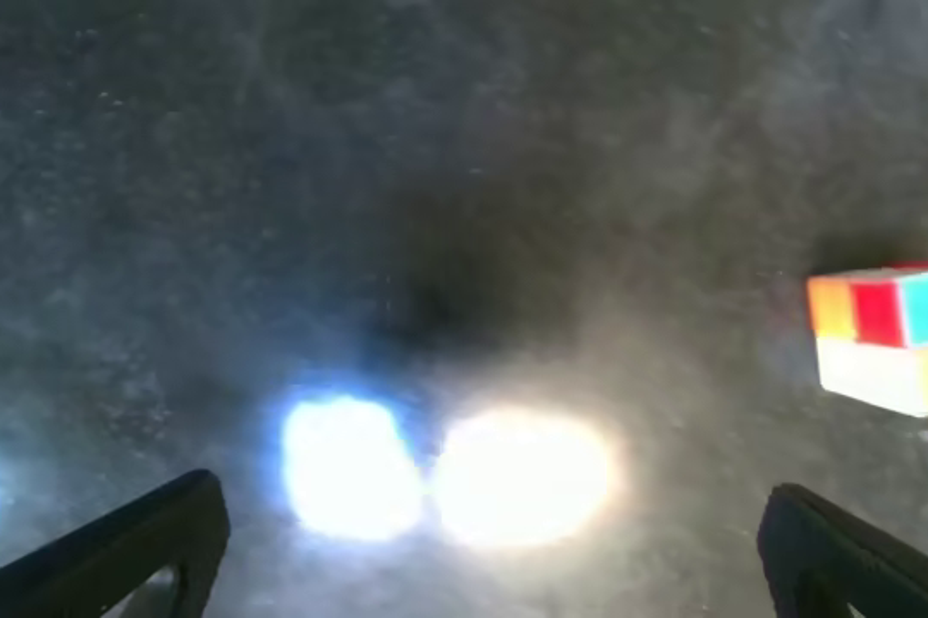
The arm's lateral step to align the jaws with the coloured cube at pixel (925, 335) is 152 mm right.
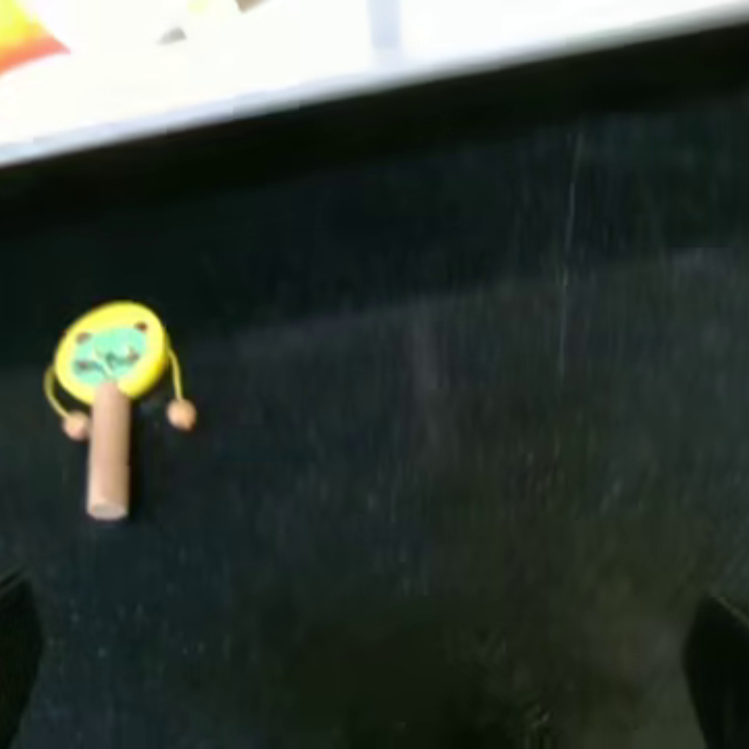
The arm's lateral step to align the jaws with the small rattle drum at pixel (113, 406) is 107 mm left.
